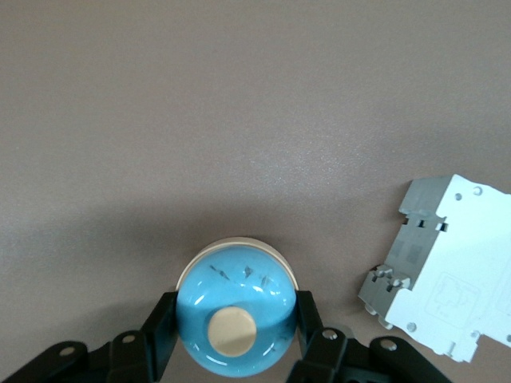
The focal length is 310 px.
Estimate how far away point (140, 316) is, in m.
0.17
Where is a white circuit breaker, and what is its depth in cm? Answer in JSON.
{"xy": [437, 266], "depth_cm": 13.6}
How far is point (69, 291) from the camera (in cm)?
16.5
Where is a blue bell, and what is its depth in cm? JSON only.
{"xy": [236, 321], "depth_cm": 12.6}
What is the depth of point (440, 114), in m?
0.17
